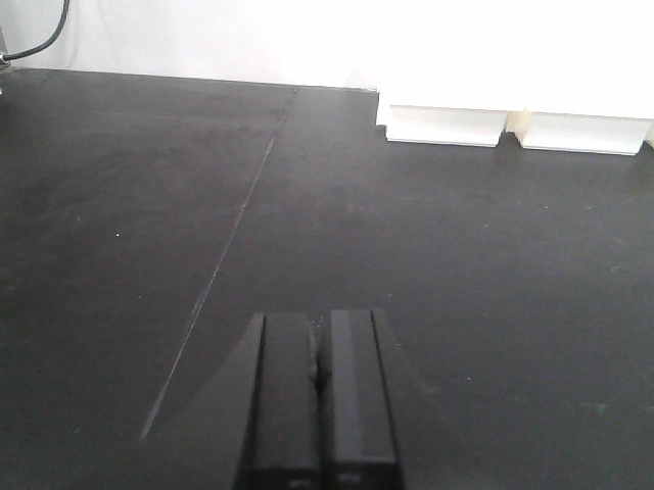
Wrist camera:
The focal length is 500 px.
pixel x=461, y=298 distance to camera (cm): 36
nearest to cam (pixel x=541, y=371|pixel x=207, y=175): pixel x=541, y=371
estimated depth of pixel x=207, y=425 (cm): 7
